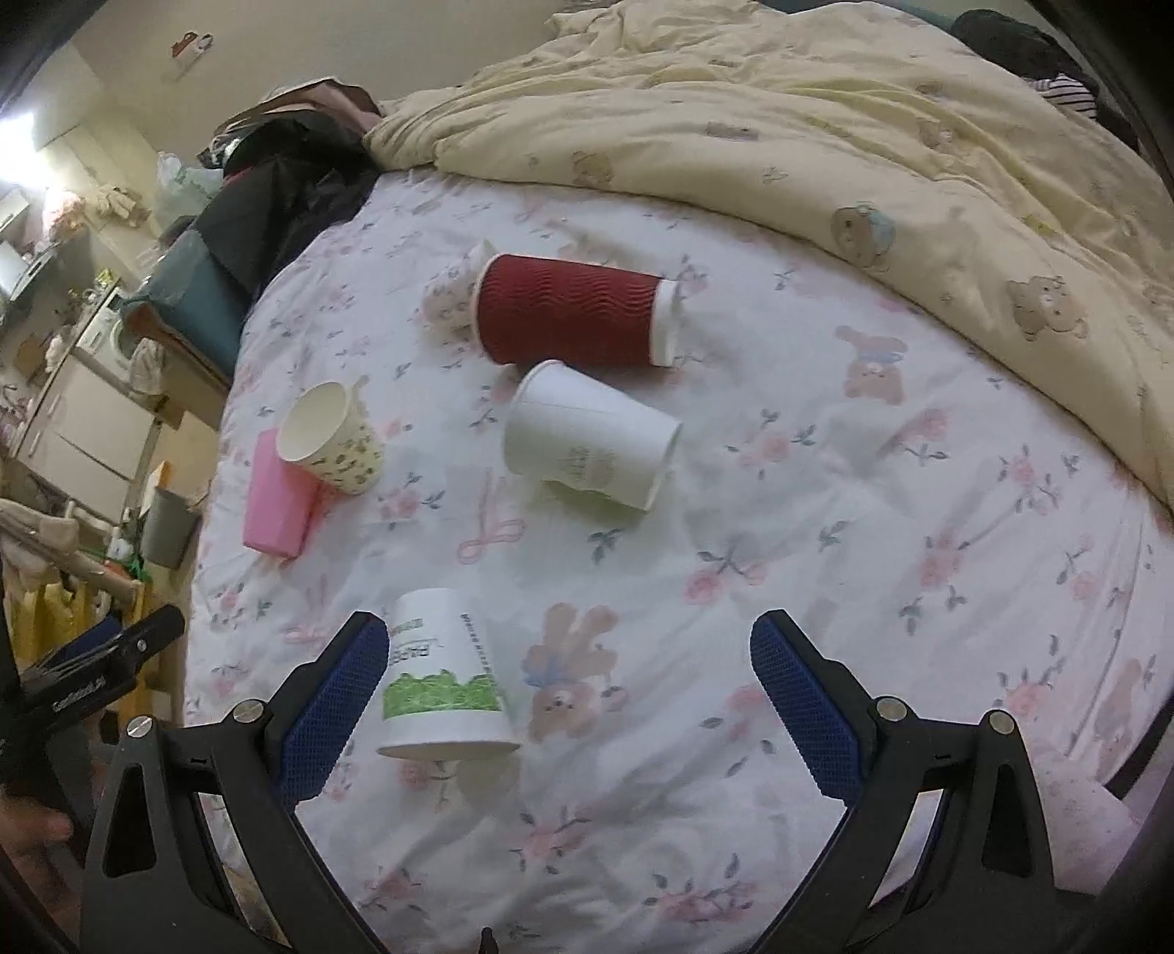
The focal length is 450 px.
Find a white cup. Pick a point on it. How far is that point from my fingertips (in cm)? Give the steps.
Where the fingertips would meet: at (572, 612), depth: about 12.9 cm
White cup: at (577, 432), depth: about 22.6 cm
Ahead = object depth - fingertip depth = 22.6 - 12.9 = 9.7 cm
Right of the fingertips: about 0.3 cm
Down from the fingertips: about -6.4 cm
Distance = sqrt(ahead^2 + right^2 + down^2) = sqrt(9.7^2 + 0.3^2 + (-6.4)^2) = 11.6 cm
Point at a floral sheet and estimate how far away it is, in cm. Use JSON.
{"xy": [866, 478], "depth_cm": 21.2}
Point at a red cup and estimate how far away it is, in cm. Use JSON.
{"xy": [536, 310], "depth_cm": 27.6}
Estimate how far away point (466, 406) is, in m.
0.33
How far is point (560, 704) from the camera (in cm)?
21.4
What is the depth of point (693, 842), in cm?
15.7
